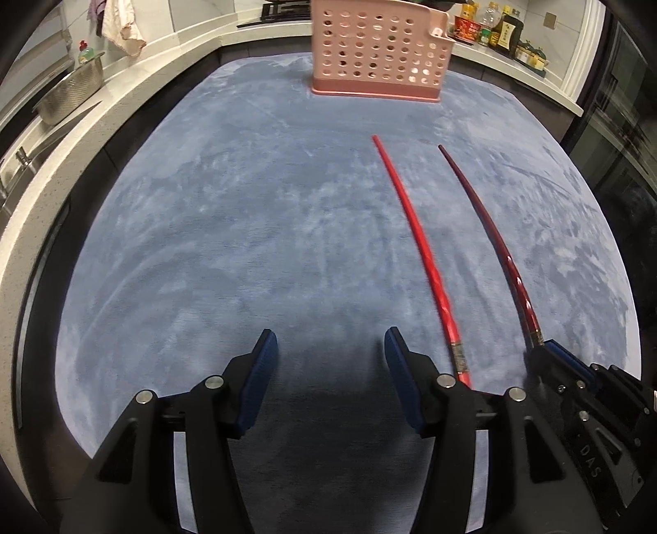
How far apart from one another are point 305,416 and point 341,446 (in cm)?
2.7

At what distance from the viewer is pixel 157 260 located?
16.1cm

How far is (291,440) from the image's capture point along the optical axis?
11.3 cm

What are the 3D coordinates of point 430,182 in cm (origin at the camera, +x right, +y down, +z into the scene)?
(8.8, -7.3, 19.9)

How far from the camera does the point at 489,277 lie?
0.519 feet

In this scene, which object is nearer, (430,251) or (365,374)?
(365,374)

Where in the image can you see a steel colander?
[70, 93]

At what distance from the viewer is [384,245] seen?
16.9 centimetres

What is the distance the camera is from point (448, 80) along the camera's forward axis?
1.129 feet

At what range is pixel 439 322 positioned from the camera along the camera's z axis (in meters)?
0.14

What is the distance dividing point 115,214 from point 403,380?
0.926 ft

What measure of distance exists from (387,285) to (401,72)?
28.1 cm

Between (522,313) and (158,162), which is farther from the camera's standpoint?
(158,162)

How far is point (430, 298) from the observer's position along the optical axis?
15.2 cm

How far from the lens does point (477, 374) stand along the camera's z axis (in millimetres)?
127

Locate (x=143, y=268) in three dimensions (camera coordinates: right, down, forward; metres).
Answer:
(-0.144, 0.001, 0.157)

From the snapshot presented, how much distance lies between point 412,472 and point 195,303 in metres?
0.17
